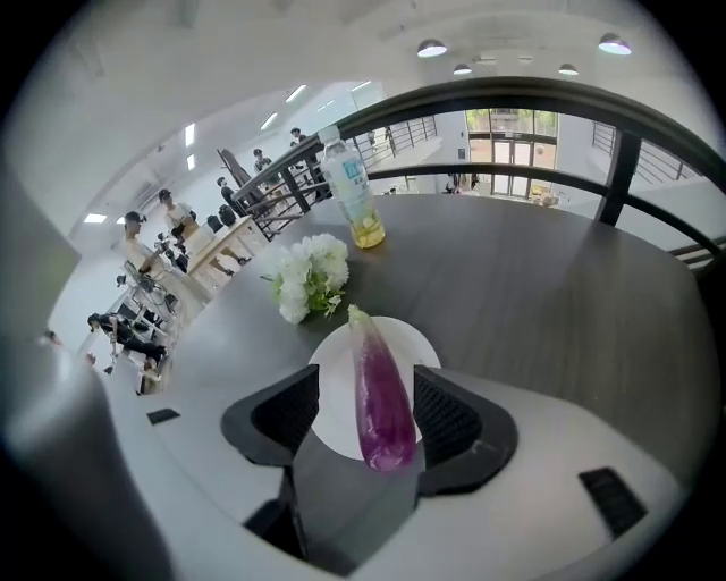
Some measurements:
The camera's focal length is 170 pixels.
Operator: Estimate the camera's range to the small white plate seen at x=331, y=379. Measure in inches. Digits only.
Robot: 7.2
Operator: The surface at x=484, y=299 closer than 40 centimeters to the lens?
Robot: Yes.
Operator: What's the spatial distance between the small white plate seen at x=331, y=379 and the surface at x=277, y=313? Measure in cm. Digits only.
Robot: 18.2
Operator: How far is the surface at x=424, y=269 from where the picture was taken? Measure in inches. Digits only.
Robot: 9.8
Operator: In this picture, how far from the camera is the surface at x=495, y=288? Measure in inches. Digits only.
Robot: 7.3
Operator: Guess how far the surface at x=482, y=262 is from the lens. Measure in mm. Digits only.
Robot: 219
